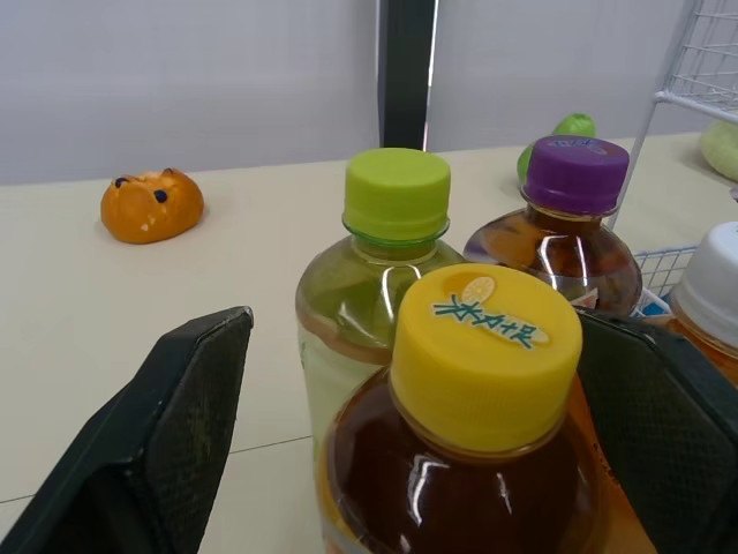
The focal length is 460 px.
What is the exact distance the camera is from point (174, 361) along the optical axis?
0.068 metres

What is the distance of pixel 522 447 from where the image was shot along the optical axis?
6.8 centimetres

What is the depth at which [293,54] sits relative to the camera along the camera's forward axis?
633 mm

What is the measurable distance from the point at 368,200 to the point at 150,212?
325mm

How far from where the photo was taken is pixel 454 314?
70 mm

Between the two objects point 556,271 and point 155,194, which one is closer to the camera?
point 556,271

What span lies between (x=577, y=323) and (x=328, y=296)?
0.258 ft

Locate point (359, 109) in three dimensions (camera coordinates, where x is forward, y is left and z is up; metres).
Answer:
(0.701, 0.018, 0.260)

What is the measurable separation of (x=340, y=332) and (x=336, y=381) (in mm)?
17

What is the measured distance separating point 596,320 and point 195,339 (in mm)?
74

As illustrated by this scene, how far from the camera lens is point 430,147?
76.1 cm

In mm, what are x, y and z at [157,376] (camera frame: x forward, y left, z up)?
(65, 31, -14)

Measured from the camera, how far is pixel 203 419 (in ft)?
0.232

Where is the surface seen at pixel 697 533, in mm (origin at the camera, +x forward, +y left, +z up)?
(62, -45, -35)

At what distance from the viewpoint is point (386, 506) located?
0.076 m

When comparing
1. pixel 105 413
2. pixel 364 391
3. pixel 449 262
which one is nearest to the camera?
pixel 105 413

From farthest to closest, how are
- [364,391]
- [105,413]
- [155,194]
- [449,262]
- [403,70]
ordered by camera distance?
[403,70], [155,194], [449,262], [364,391], [105,413]

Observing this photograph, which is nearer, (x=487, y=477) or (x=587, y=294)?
(x=487, y=477)

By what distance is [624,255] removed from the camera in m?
0.150

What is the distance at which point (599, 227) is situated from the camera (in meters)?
0.147

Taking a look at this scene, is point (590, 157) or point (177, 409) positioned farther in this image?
point (590, 157)
